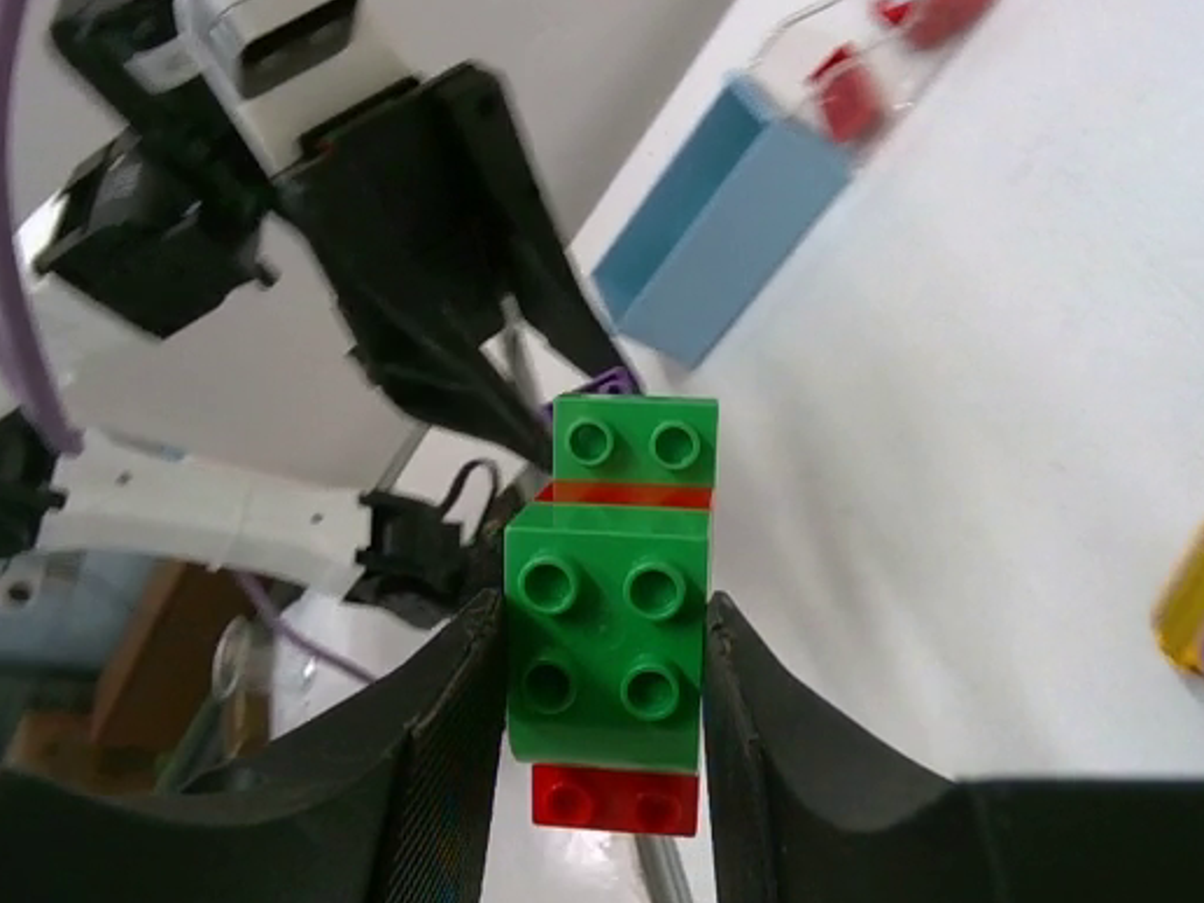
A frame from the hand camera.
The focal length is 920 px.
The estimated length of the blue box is 0.165 m.
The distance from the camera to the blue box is 0.549 m.
